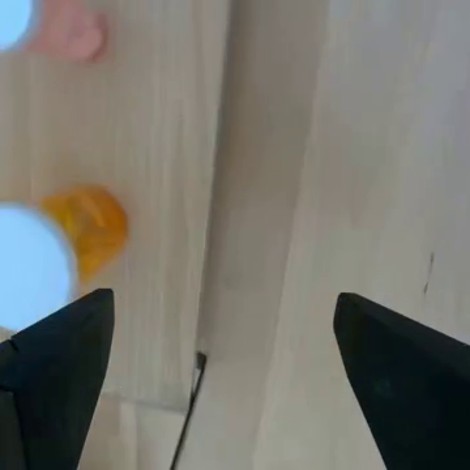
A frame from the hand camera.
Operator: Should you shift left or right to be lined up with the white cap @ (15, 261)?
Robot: left
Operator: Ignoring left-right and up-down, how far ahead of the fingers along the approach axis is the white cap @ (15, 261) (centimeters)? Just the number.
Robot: 3.2
